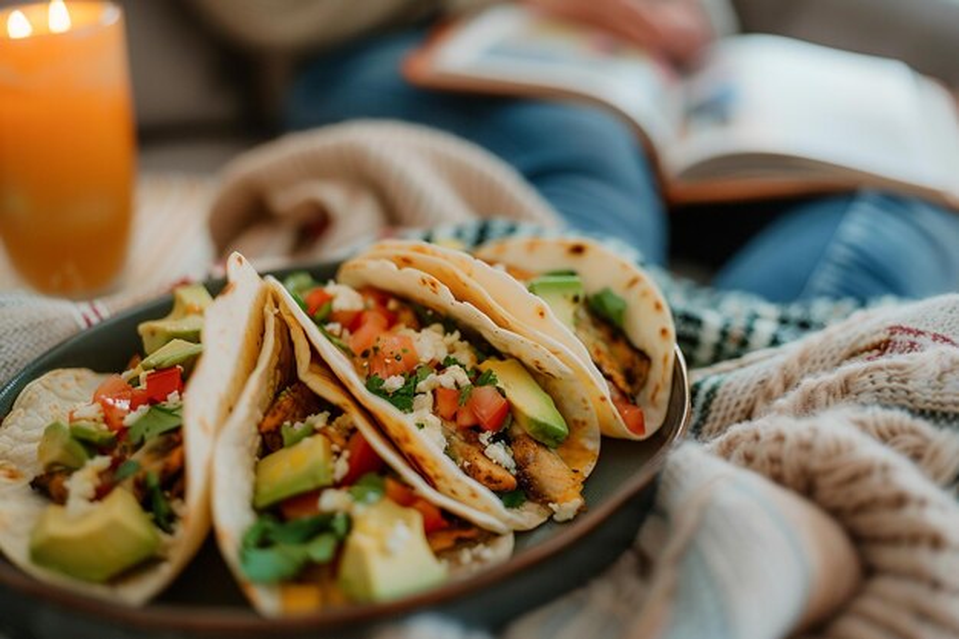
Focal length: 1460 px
Need the avocado slice @ x=95, y=538's length.
a) 4.0 cm
b) 8.2 cm
a) 4.0 cm
What width must the gripper clear to close on the taco @ x=455, y=389?
a) 10.0 cm
b) 6.2 cm
b) 6.2 cm
How long would the diced tomato @ x=415, y=503 be if I held it up to a ruler?
a) 4.2 cm
b) 2.6 cm
c) 11.4 cm
d) 6.9 cm
b) 2.6 cm
